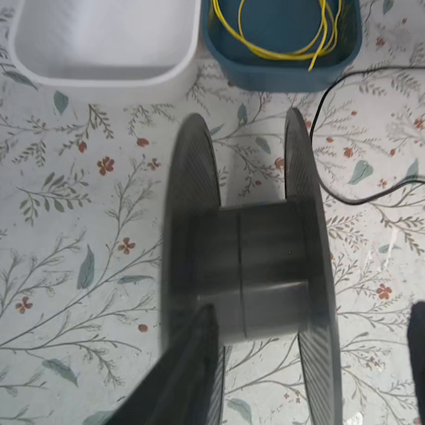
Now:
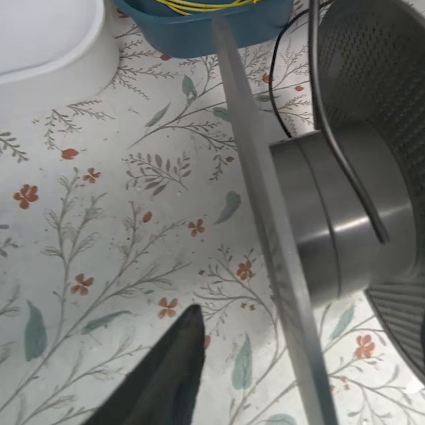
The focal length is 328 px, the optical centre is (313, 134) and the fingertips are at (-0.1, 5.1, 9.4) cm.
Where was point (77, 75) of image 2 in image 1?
[164, 89]
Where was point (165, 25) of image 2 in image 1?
[238, 69]
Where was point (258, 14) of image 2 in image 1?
[315, 73]
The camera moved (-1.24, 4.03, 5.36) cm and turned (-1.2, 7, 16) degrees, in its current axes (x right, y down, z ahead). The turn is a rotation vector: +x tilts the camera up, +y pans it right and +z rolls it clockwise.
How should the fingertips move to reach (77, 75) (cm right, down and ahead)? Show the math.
In image 1: (164, 89)
Lens distortion: small
Without the rotation = (164, 89) rotated by (1.2, -7, -16) degrees = (104, 130)
Parallax in y = 130 - 75 = 55 px
Pixels from centre = 130 - 134 = -4 px
Depth = (focal length · move down - pixels from centre · move ahead) / parallax = (328 · 4.03 - (-4) · 5.36) / 55 = (1321.84 - (-21.44)) / 55 = 1343.28 / 55 = 24.4 cm
Right of the camera ≈ -17.6 cm
Down from the camera ≈ -4.1 cm
From the fingertips = (right, down, depth) - fingertips = (-17.6, -4.1, 24.4) - (-0.1, 5.1, 9.4) = (-17.5, -9.2, 15.0) cm
If I closed now, would that point be between the fingertips? no
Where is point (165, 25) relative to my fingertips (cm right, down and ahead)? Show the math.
In image 1: (238, 69)
Lens distortion: small
Without the rotation = (238, 69) rotated by (1.2, -7, -16) degrees = (178, 89)
Parallax in y = 89 - 25 = 64 px
Pixels from centre = 89 - 134 = -45 px
Depth = (focal length · move down - pixels from centre · move ahead) / parallax = (328 · 4.03 - (-45) · 5.36) / 64 = (1321.84 - (-241.2)) / 64 = 1563.04 / 64 = 24.4 cm
Right of the camera ≈ -11.0 cm
Down from the camera ≈ -7.7 cm
From the fingertips = (right, down, depth) - fingertips = (-11.0, -7.7, 24.4) - (-0.1, 5.1, 9.4) = (-10.9, -12.8, 15.0) cm
If I closed now, would that point be between the fingertips? no
